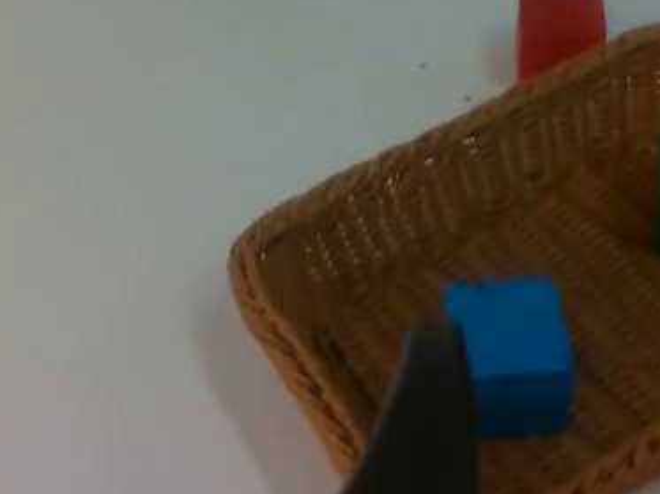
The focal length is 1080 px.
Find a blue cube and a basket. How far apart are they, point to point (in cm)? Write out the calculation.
Blue cube: pixel (510, 351), depth ≈ 45.3 cm
Basket: pixel (374, 181), depth ≈ 52.8 cm
Offset in the image plane ≈ 8.6 cm
Depth offset = 52.8 - 45.3 = 7.5 cm
Distance = √(offset in the image plane² + depth offset²) = √(8.6² + 7.5²) = 11.4 cm
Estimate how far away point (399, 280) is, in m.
0.546
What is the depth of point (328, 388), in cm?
44.2
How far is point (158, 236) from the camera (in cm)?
59.1
